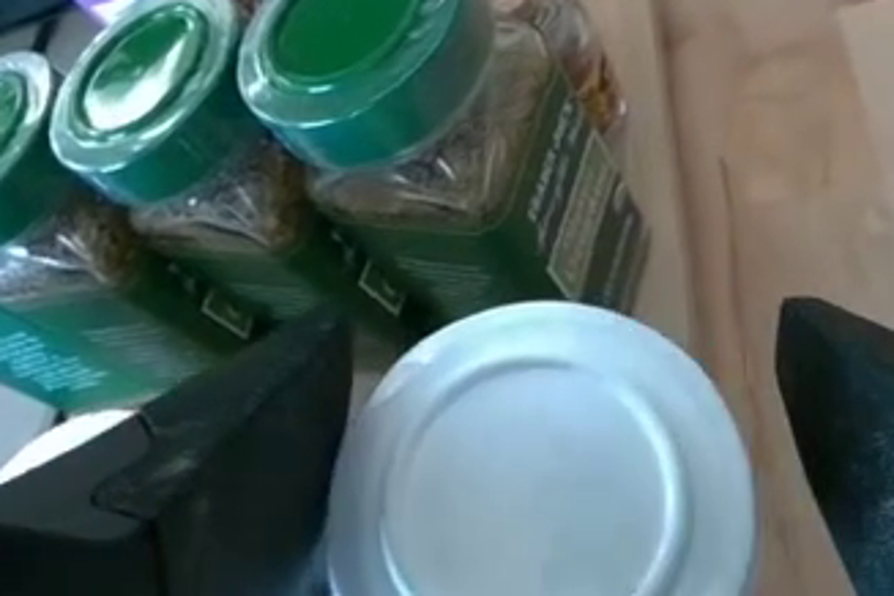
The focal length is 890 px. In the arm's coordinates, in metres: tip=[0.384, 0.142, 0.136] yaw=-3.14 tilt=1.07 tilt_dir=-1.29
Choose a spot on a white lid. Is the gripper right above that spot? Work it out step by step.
White lid: pixel (430, 509)
Going straight down, the gripper lands at: (794, 590)
Gap right in the picture ≈ -0.008 m
Gap up in the picture ≈ -0.025 m, ignoring height (the point only appears above the landing spot because of the viewpoint)
Picture right, in the arm's axes = (cos(yaw), sin(yaw)) = (cos(-3.14), sin(-3.14)) = (-1.000, -0.002)
Picture up, in the arm's axes = (-sin(yaw), cos(yaw)) = (0.002, -1.000)
Move = gap right × picture right + gap up × picture up = -0.008 × (-1.000, -0.002) + (-0.025) × (0.002, -1.000) = (0.008, 0.025) m
Target = tip + move = (0.384, 0.142) + (0.008, 0.025) = (0.392, 0.167) m
Length of the move = √(0.008² + 0.025²) = 0.026 m
Lined up (within 0.02 m)? 0.026 ≥ 0.02, so no
